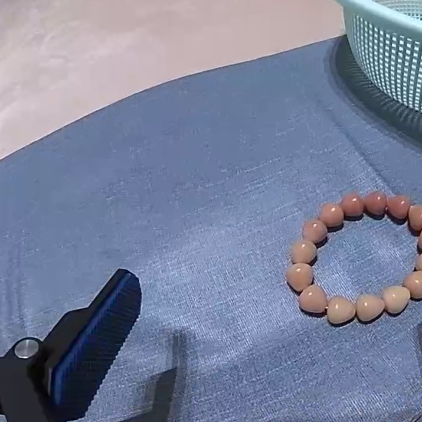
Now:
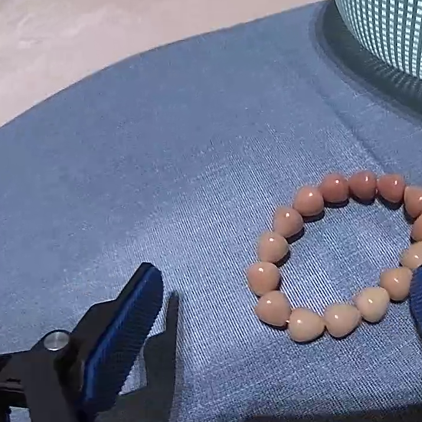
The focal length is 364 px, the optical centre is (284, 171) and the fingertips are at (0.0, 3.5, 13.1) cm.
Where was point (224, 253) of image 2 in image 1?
[262, 257]
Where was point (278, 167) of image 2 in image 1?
[304, 187]
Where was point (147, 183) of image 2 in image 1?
[186, 197]
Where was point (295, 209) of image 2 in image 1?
[321, 221]
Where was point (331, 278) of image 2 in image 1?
[350, 276]
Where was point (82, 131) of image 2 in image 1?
[119, 149]
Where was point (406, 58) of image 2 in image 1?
[411, 95]
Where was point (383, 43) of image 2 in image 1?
[391, 82]
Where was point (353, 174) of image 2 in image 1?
[367, 194]
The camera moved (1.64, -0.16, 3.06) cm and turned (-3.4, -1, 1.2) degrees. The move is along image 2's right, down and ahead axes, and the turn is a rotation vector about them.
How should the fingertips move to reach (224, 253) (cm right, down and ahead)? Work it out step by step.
Same point in image 1: (262, 257)
Lens distortion: small
With the camera's turn undone = (262, 257) rotated by (3.4, 1, -1.2) degrees = (270, 235)
Disparity in x = 270 - 224 = 46 px
Pixels from centre = 270 - 284 = -14 px
Depth = (focal length * move right - pixels from centre * move ahead) / disparity = (364 * 1.64 - (-14) * 3.06) / 46 = (596.96 - (-42.84)) / 46 = 639.8 / 46 = 13.9 cm
Right of the camera = (x - centre x) * depth / focal length = (224 - 284) * 13.9 / 364 = -2.3 cm
Down from the camera = (y - centre y) * depth / focal length = (253 - 171) * 13.9 / 364 = 3.1 cm
From the fingertips = (right, down, depth) - fingertips = (-2.3, 3.1, 13.9) - (0.0, 3.5, 13.1) = (-2.3, -0.4, 0.8) cm
If I closed now, would that point be between the fingertips? maybe
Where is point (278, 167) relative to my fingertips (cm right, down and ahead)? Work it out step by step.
Same point in image 1: (304, 187)
Lens distortion: small
With the camera's turn undone = (304, 187) rotated by (3.4, 1, -1.2) degrees = (310, 165)
Disparity in x = 310 - 278 = 32 px
Pixels from centre = 310 - 284 = 26 px
Depth = (focal length * move right - pixels from centre * move ahead) / disparity = (364 * 1.64 - 26 * 3.06) / 32 = (596.96 - 79.56) / 32 = 517.4 / 32 = 16.2 cm
Right of the camera = (x - centre x) * depth / focal length = (278 - 284) * 16.2 / 364 = -0.3 cm
Down from the camera = (y - centre y) * depth / focal length = (167 - 171) * 16.2 / 364 = -0.2 cm
From the fingertips = (right, down, depth) - fingertips = (-0.3, -0.2, 16.2) - (0.0, 3.5, 13.1) = (-0.3, -3.7, 3.1) cm
If I closed now, would that point be between the fingertips? no
